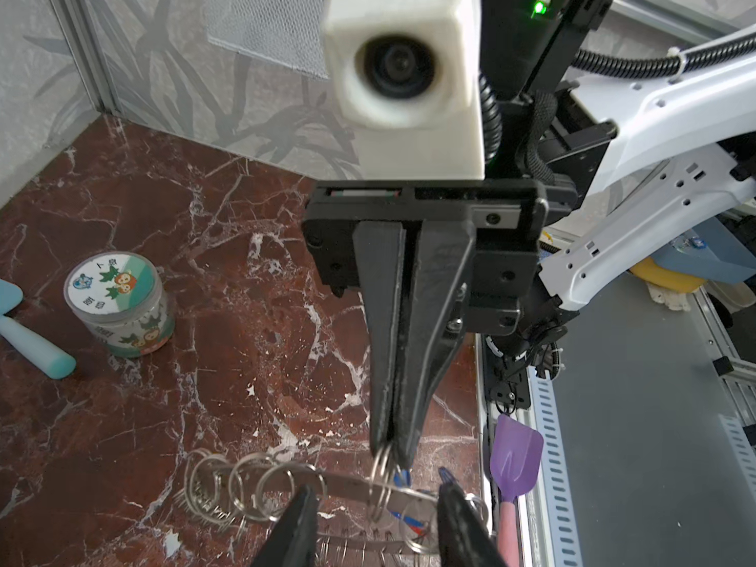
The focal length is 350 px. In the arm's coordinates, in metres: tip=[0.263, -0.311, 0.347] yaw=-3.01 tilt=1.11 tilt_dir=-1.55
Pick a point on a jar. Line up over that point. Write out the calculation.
Jar: at (112, 287)
Where the gripper would land: (306, 557)
Gap right in the image ≈ -0.233 m
Gap up in the image ≈ 0.219 m
Image right, in the arm's axes = (cos(yaw), sin(yaw)) = (cos(-3.01), sin(-3.01)) = (-0.991, -0.131)
Image up, in the arm's axes = (-sin(yaw), cos(yaw)) = (0.131, -0.991)
Move = gap right * image right + gap up * image up = -0.233 * (-0.991, -0.131) + 0.219 * (0.131, -0.991) = (0.260, -0.187) m
New position = tip + move = (0.263, -0.311) + (0.260, -0.187) = (0.523, -0.498) m
Length of the move = sqrt(0.260^2 + (-0.187)^2) = 0.320 m
Lined up before moving (within 0.02 m)? 0.320 >= 0.02, so no
